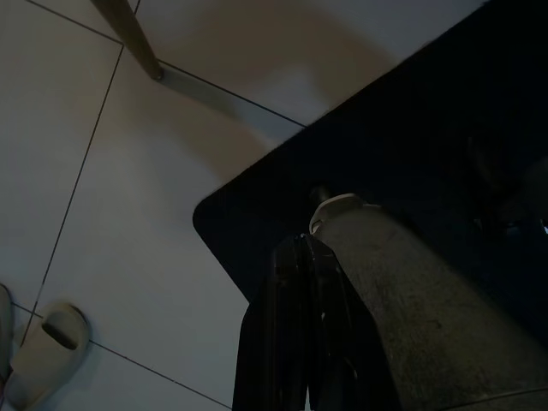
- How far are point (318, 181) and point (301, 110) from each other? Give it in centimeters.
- about 12.3 cm
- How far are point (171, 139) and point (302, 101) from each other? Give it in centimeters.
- about 22.8 cm
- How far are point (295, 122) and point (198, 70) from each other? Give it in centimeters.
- about 18.0 cm
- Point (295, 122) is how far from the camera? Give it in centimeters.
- about 57.3 cm
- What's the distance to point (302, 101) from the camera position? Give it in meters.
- about 0.568 m
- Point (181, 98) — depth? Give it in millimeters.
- about 562 mm
